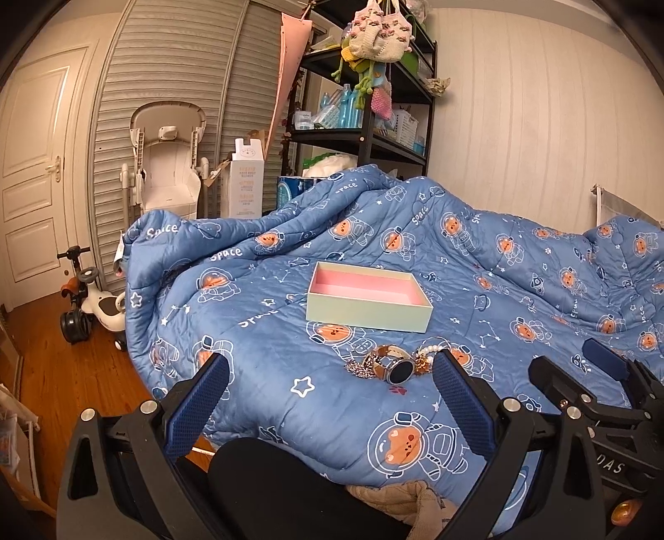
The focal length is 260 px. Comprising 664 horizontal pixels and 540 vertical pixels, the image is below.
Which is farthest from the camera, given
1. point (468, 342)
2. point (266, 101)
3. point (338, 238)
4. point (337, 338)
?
point (266, 101)

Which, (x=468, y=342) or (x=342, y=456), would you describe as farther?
(x=468, y=342)

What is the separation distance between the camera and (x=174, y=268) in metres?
0.43

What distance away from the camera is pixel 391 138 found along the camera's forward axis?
3.438 feet

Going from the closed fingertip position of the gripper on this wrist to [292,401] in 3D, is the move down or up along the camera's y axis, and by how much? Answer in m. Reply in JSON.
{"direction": "down", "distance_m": 0.097}

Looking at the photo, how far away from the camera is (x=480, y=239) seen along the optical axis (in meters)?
0.67

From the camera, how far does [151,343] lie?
1.225 ft

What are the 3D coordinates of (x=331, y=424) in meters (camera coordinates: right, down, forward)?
(0.000, 0.146, 0.229)

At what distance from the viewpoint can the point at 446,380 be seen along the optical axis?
9.2 cm

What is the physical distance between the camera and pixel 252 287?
459 mm

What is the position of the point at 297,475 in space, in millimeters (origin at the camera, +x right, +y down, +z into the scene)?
(-35, 200, 202)

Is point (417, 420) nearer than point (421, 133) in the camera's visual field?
Yes

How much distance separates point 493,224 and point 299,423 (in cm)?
78.7

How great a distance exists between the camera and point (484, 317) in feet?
1.55

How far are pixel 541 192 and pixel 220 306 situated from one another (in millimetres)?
1674

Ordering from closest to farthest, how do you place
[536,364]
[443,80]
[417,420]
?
[536,364] → [417,420] → [443,80]

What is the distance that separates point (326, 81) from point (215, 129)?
44.07 inches

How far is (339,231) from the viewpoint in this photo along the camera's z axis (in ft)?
2.18

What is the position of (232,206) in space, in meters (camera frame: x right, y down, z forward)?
(-0.334, -0.246, 0.787)

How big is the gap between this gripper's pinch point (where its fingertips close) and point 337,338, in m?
0.24

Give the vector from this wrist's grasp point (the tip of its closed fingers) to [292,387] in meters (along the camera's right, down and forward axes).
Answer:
(-0.044, 0.086, 0.135)

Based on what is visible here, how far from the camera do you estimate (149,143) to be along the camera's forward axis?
0.99m

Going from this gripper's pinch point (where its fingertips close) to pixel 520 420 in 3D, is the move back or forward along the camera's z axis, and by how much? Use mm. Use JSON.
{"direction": "back", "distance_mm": 79}

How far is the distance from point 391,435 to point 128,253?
1.932ft

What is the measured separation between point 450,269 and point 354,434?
578 millimetres

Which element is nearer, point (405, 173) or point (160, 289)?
point (160, 289)

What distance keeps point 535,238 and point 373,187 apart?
0.59 m
